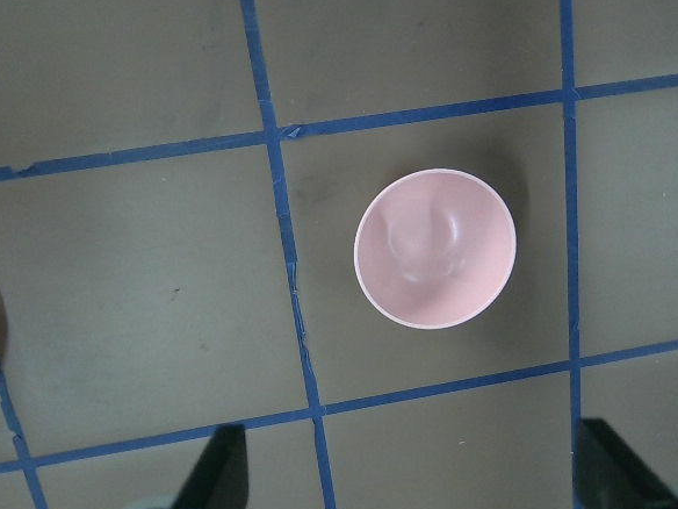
The displacement from the fingertips to the bowl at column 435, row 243 in the end-effector frame is 4 cm right, 3 cm up and 28 cm forward.
